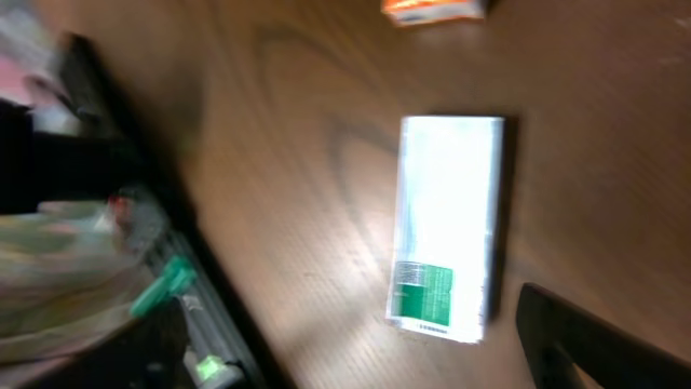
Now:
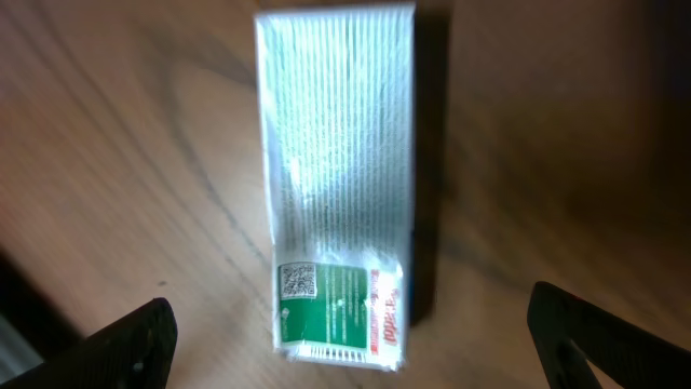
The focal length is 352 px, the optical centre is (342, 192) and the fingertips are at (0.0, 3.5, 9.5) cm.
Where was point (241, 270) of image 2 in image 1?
[363, 270]
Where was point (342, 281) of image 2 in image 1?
[436, 277]
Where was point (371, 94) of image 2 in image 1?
[471, 165]
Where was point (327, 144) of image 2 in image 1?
[439, 188]
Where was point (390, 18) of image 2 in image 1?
[486, 124]
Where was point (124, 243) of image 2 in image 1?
[287, 244]
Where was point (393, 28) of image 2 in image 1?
[488, 129]
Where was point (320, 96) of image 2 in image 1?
[438, 161]
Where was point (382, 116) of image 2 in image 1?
[476, 178]
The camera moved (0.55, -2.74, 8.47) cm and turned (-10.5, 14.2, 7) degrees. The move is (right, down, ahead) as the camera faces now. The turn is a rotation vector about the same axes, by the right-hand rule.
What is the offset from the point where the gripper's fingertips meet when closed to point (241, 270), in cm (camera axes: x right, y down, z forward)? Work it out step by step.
Same point in image 1: (363, 270)
Lens distortion: small
Corrected for the turn = (363, 270) rotated by (10.5, -14.2, -7) degrees = (281, 207)
Disparity in y = 207 - 270 = -63 px
Pixels from centre = 207 - 192 = 15 px
Depth = (focal length · move down - pixels from centre · move ahead) / disparity = (352 · (-2.74) - 15 · 8.47) / (-63) = (-964.48 - 127.05) / (-63) = -1091.53 / (-63) = 17.3 cm
Right of the camera = (x - centre x) · depth / focal length = (241 - 342) · 17.3 / 352 = -5.0 cm
Down from the camera = (y - centre y) · depth / focal length = (270 - 192) · 17.3 / 352 = 3.8 cm
Offset = (right, down, depth) - fingertips = (-5.0, 3.8, 17.3) - (0.0, 3.5, 9.5) = (-5.0, 0.3, 7.8) cm
Between the fingers? no
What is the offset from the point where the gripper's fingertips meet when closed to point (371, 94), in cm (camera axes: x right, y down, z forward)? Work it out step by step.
Same point in image 1: (471, 165)
Lens distortion: small
Corrected for the turn = (471, 165) rotated by (10.5, -14.2, -7) degrees = (373, 92)
Disparity in x = 373 - 371 = 2 px, too small to triangulate
Estimated depth ≈ 10.8 cm
Right of the camera = (x - centre x) · depth / focal length = (371 - 342) · 10.8 / 352 = 0.9 cm
Down from the camera = (y - centre y) · depth / focal length = (94 - 192) · 10.8 / 352 = -3.0 cm
Offset = (right, down, depth) - fingertips = (0.9, -3.0, 10.8) - (0.0, 3.5, 9.5) = (0.9, -6.5, 1.3) cm
Between the fingers? no
